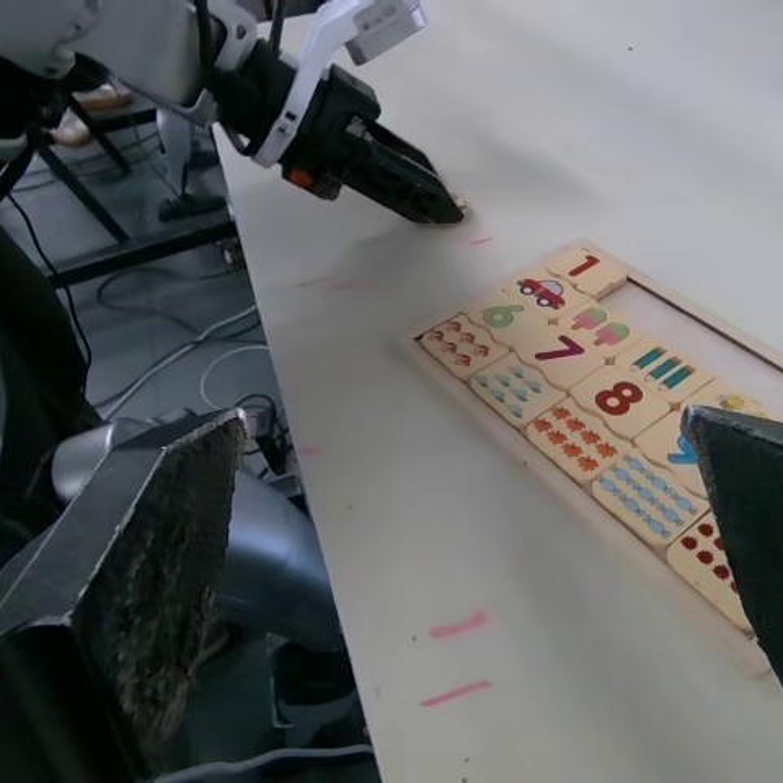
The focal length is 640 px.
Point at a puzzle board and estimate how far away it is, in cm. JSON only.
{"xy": [579, 359], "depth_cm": 28.8}
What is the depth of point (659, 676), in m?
0.195
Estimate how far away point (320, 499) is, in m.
0.257
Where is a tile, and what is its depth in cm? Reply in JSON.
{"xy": [641, 493], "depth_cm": 23.7}
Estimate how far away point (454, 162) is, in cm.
43.4
